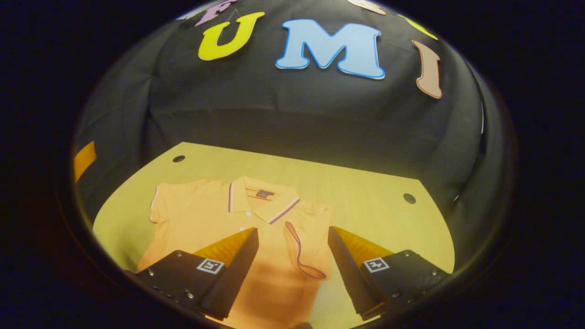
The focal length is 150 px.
Input: How far is the surface at (x=188, y=91) to the surface at (x=397, y=119) in inches? Leave out the unit.
Output: 34.3
Input: What's the z-distance of the surface at (x=262, y=110) from the camera in inches? Leave out the unit.
Output: 18.2
Input: How do the surface at (x=397, y=119) and the surface at (x=188, y=91) compare, which is closer to the camera?
Output: surface at (x=397, y=119)
Input: Could you estimate how far the surface at (x=379, y=236) is from the camera in inches? Leave out the unit.
Output: 10.0
Input: camera to the surface at (x=345, y=159) distance pls
Report lengths in inches. Leave out the unit.
Output: 19.7
Input: Please report the distance between the lens and the surface at (x=304, y=218). Report lengths in inches. Leave out the unit.
Output: 11.1
Input: I want to know how far the surface at (x=348, y=156) is from the camera. Report lengths in inches. Leave out the unit.
Output: 19.4
Input: I'd like to know the distance between the surface at (x=262, y=110) and the surface at (x=304, y=218). Report lengths in inches. Leave out the unit.
Output: 16.2
